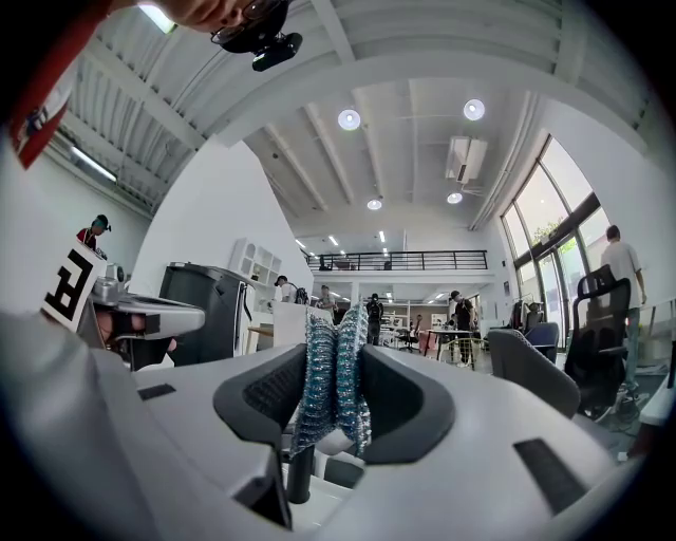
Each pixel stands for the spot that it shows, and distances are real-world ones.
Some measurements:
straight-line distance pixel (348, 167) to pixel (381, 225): 268 cm
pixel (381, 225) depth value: 646 cm
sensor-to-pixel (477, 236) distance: 498 cm
